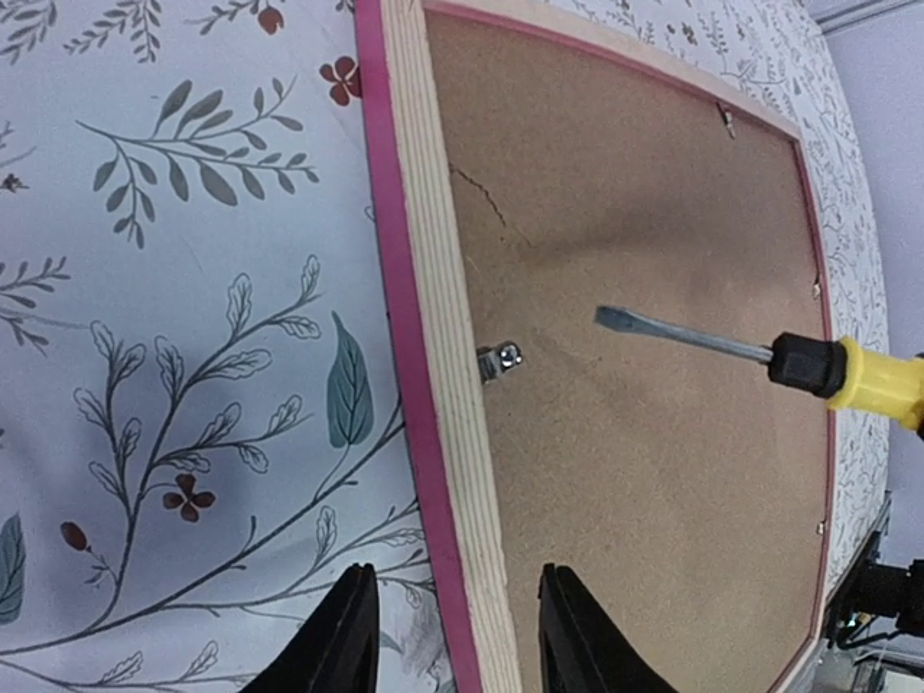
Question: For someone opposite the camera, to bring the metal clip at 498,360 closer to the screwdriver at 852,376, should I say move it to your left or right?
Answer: Left

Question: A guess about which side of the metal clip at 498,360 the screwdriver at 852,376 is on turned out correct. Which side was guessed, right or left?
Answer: Right

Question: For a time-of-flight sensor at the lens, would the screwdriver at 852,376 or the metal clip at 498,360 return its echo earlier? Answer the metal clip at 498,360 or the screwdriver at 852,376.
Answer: The screwdriver

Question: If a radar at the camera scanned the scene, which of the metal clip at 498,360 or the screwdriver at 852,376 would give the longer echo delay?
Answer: The metal clip

